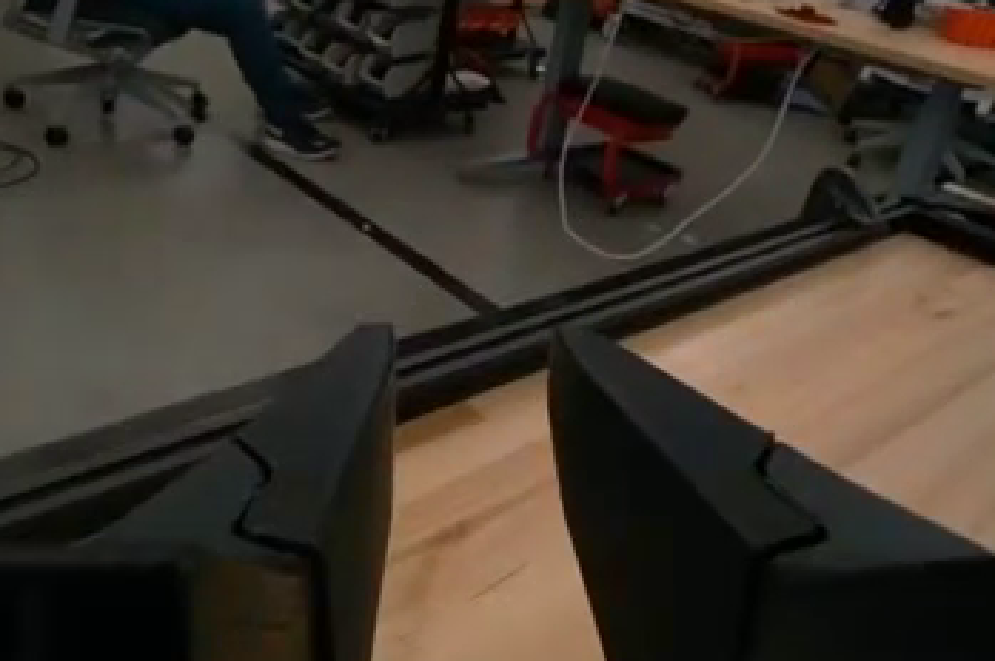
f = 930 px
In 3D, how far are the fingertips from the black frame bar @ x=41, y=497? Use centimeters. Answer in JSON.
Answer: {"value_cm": 27.1}
